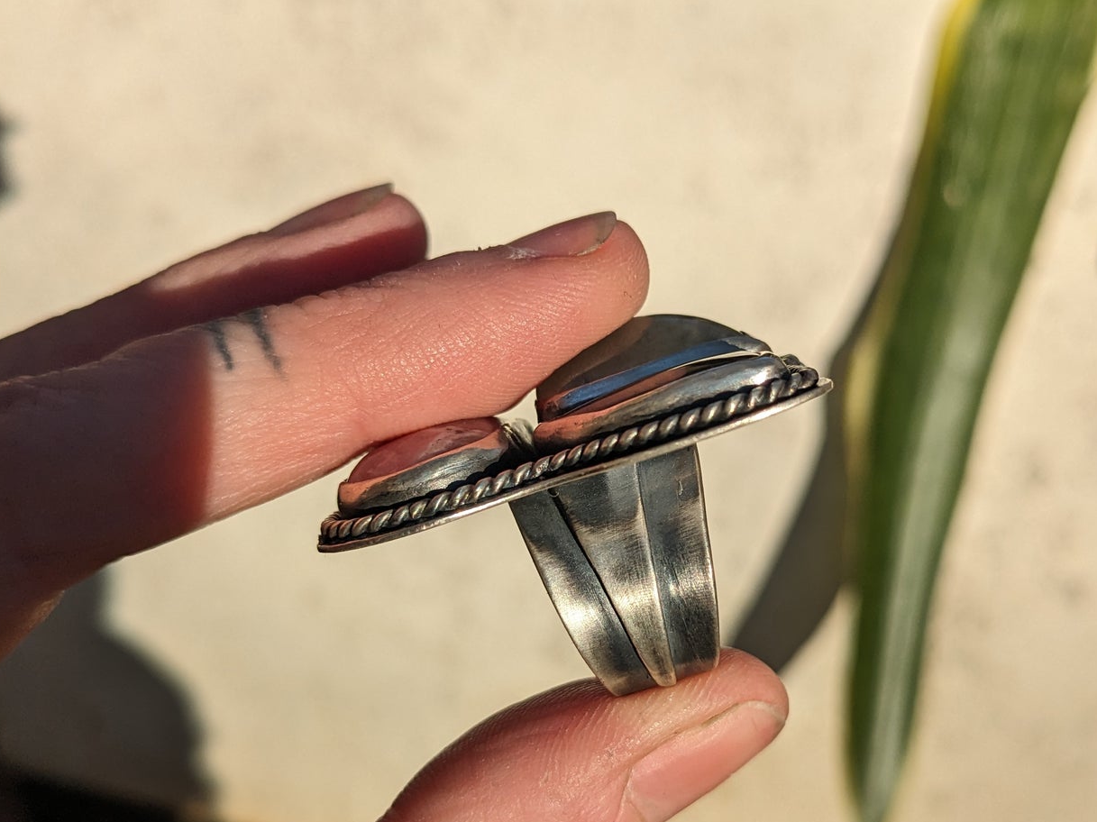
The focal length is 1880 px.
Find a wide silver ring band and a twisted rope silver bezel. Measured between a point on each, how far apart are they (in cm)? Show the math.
Wide silver ring band: at (630, 569), depth ~ 15.9 cm
Twisted rope silver bezel: at (562, 462), depth ~ 15.1 cm
Difference in the image plane ~ 1.0 cm
Depth difference = 15.9 - 15.1 = 0.8 cm
Straight-line distance = sqrt(difference in the image plane**2 + depth difference**2) = sqrt(1.0**2 + 0.8**2) = 1.3 cm
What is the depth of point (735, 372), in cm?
15.2
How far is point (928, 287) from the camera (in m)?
0.21
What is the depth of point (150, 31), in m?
0.23
